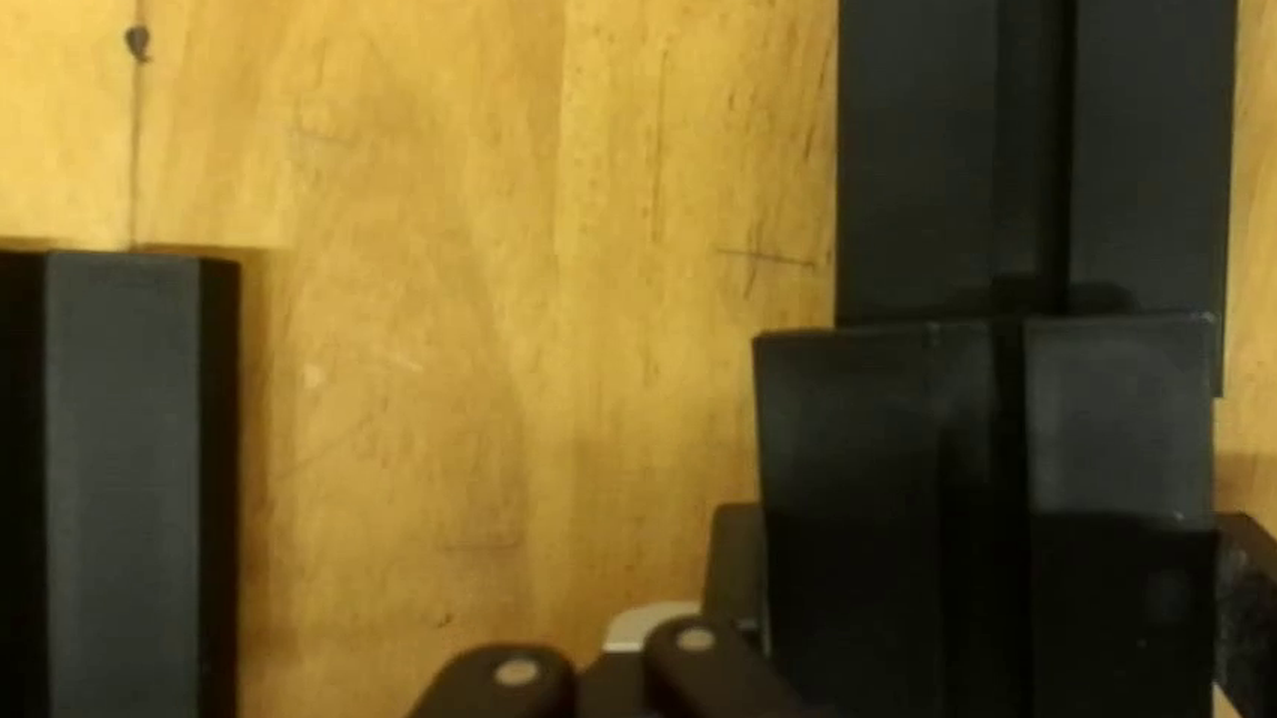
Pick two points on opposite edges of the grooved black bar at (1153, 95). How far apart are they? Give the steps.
Actual size: about 2.3 cm
Opposite edges: (1074, 93), (1232, 98)
Size in the image = sqrt((1232 - 1074)^2 + (98 - 93)^2) = 158 px
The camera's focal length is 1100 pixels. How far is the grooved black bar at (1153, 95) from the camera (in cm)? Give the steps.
Distance from the camera = focal length * actual size / size in the image = 1100 * 2.3 / 158 = 16.0 cm
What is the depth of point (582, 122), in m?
0.19
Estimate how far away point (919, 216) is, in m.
0.16
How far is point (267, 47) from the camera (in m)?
0.19
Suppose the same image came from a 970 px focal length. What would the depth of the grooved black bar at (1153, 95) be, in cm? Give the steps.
Distance from the camera = focal length * actual size / size in the image = 970 * 2.3 / 158 = 14.1 cm
